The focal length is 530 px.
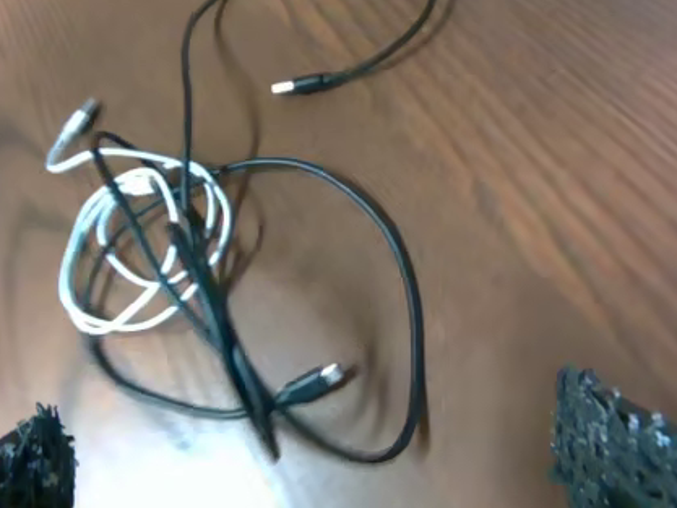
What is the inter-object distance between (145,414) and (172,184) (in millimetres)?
135

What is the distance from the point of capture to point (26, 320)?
0.978ft

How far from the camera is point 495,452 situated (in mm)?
228

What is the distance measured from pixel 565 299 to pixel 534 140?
8.6cm

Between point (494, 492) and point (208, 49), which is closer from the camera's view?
point (494, 492)

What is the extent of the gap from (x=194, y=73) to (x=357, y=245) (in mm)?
174

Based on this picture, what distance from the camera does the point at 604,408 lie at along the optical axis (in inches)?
3.29

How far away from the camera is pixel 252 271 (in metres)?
0.282

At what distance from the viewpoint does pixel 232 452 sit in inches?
9.73

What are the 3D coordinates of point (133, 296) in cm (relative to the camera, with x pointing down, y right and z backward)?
(2.4, -11.7, -29.1)

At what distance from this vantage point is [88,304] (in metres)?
0.294

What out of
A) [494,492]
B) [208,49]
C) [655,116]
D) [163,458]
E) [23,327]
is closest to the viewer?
[494,492]

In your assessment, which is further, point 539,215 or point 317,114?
point 317,114

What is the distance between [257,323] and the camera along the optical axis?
270 mm

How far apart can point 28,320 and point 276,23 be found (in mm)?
247

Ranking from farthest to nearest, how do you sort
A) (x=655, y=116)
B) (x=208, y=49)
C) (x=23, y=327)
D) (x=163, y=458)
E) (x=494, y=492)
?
(x=208, y=49) > (x=23, y=327) > (x=655, y=116) > (x=163, y=458) > (x=494, y=492)

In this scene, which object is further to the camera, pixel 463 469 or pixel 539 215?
pixel 539 215

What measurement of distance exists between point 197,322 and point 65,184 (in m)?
0.145

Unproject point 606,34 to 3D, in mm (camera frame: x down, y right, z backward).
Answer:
(-119, 145, -298)

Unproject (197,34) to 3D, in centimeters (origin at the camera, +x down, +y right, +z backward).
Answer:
(-15.4, -10.0, -36.2)

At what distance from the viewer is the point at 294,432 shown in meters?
0.246

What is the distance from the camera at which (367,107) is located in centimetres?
30.9

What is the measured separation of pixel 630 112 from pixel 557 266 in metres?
0.093
